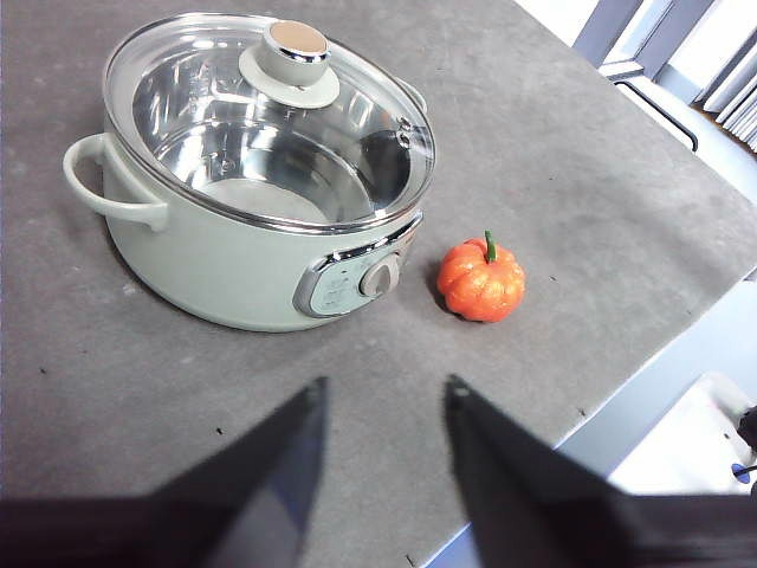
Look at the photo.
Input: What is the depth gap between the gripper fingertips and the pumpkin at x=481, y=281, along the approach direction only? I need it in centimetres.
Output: I'd say 33.8 centimetres.
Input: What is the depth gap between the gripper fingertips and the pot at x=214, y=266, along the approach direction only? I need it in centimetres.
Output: I'd say 22.4 centimetres.
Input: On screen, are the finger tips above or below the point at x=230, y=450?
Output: The finger tips appear above the point at x=230, y=450 in the frame.
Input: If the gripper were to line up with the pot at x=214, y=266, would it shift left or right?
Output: Left, judging by the image.
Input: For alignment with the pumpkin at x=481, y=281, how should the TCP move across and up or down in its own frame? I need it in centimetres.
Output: Shift 8.5 centimetres right and 9.4 centimetres down.
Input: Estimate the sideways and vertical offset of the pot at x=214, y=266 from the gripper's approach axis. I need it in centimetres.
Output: You'd move 11.5 centimetres left and 4.3 centimetres down.
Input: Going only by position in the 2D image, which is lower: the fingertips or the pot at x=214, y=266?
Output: The fingertips are lower in the 2D image.
